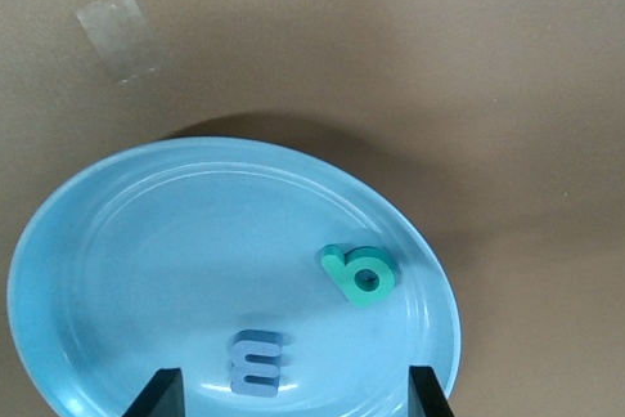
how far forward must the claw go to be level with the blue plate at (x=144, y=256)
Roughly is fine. About 0.06m along the axis.
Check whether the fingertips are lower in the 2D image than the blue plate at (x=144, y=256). Yes.
